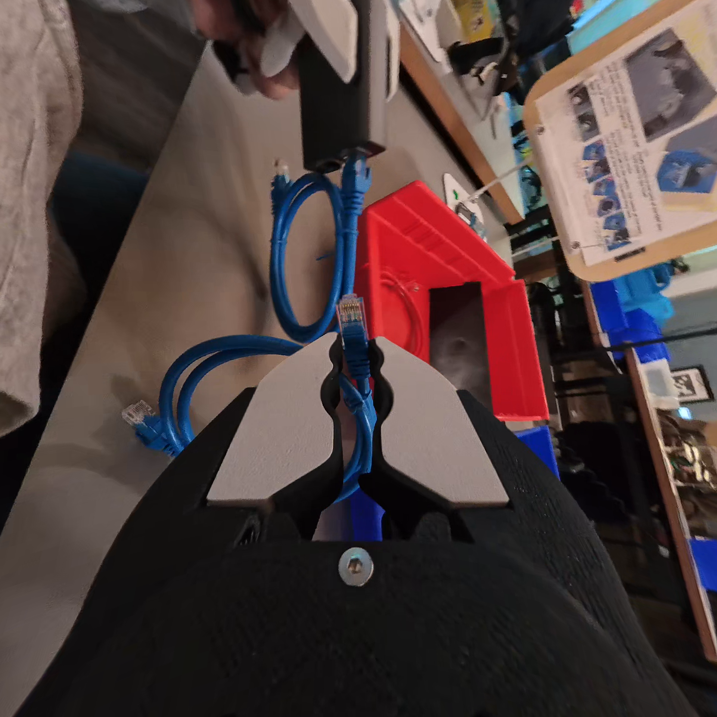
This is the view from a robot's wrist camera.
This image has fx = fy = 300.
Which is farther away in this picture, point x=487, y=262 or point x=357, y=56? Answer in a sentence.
Out of point x=487, y=262 and point x=357, y=56, the one further from the camera is point x=487, y=262.
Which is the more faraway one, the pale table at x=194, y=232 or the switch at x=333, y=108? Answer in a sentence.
Measured from the camera, the farther of the pale table at x=194, y=232 and the switch at x=333, y=108 is the pale table.
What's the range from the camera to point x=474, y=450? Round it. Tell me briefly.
The depth of point x=474, y=450 is 3 inches.
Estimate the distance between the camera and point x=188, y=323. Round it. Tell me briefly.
From the lens, point x=188, y=323 is about 8 inches away.
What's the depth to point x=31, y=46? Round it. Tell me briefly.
Point x=31, y=46 is at a depth of 4 inches.
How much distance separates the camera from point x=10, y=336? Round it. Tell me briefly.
In camera coordinates, point x=10, y=336 has a depth of 4 inches.
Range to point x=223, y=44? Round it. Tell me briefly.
In camera coordinates, point x=223, y=44 has a depth of 8 inches.
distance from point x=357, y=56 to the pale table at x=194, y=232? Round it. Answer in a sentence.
distance from point x=357, y=56 to the pale table at x=194, y=232 is roughly 6 inches
